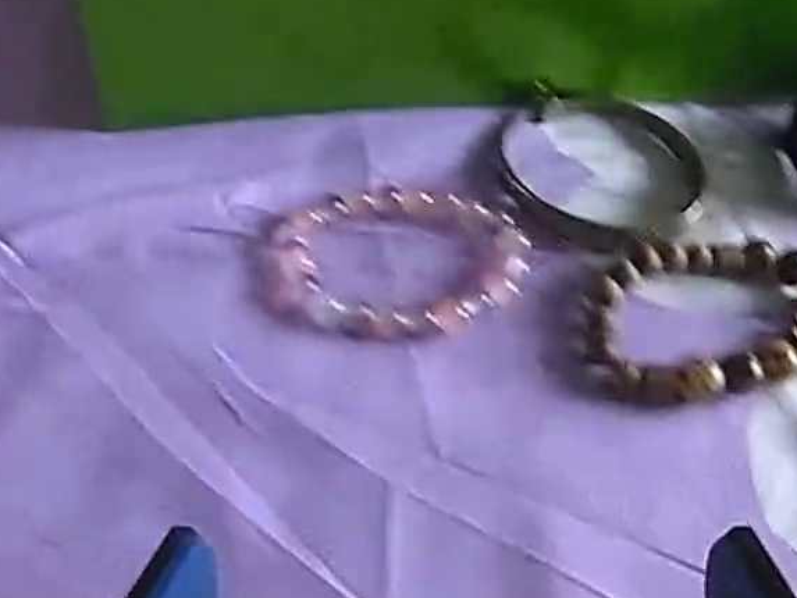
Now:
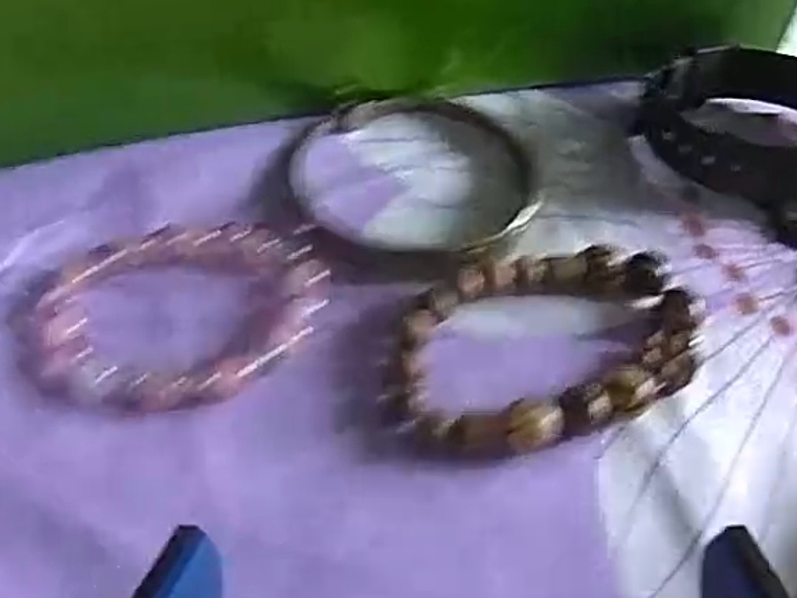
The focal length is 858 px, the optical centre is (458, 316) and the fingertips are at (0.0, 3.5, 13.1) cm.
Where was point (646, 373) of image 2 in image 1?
[792, 347]
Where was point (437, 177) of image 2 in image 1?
[620, 170]
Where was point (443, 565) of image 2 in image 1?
[622, 492]
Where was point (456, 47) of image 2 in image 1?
[634, 62]
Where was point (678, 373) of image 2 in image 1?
out of view
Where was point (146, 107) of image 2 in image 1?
[359, 81]
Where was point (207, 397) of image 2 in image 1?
[424, 333]
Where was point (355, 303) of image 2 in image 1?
[551, 267]
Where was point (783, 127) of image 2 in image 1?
out of view
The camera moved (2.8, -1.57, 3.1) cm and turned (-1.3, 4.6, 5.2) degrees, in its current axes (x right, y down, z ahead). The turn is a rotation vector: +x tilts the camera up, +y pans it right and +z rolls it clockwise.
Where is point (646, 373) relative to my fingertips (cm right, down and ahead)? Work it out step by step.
Same point in image 1: (792, 347)
Lens distortion: noticeable, but triangulation still works here
With the camera's turn undone = (792, 347) rotated by (1.3, -4.6, -5.2) degrees = (715, 300)
Shift in y = 300 - 373 = -73 px
Pixels from centre = 300 - 316 = -16 px
Depth = (focal length * move down - pixels from centre * move ahead) / shift = (858 * (-1.57) - (-16) * 3.1) / (-73) = (-1347.06 - (-49.6)) / (-73) = -1297.46 / (-73) = 17.8 cm
Right of the camera = (x - centre x) * depth / focal length = (646 - 458) * 17.8 / 858 = 3.9 cm
Down from the camera = (y - centre y) * depth / focal length = (373 - 316) * 17.8 / 858 = 1.2 cm
From the fingertips = (right, down, depth) - fingertips = (3.9, 1.2, 17.8) - (0.0, 3.5, 13.1) = (3.9, -2.3, 4.7) cm
Between the fingers? no
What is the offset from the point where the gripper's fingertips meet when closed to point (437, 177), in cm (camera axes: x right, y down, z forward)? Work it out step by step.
Same point in image 1: (620, 170)
Lens distortion: small
With the camera's turn undone = (620, 170) rotated by (1.3, -4.6, -5.2) degrees = (536, 141)
Shift in x = 536 - 437 = 99 px
Pixels from centre = 536 - 458 = 78 px
Depth = (focal length * move right - pixels from centre * move ahead) / shift = (858 * 2.8 - 78 * 3.1) / 99 = (2402.4 - 241.8) / 99 = 2160.6 / 99 = 21.8 cm
Right of the camera = (x - centre x) * depth / focal length = (437 - 458) * 21.8 / 858 = -0.5 cm
Down from the camera = (y - centre y) * depth / focal length = (177 - 316) * 21.8 / 858 = -3.5 cm
From the fingertips = (right, down, depth) - fingertips = (-0.5, -3.5, 21.8) - (0.0, 3.5, 13.1) = (-0.5, -7.0, 8.7) cm
Between the fingers? no
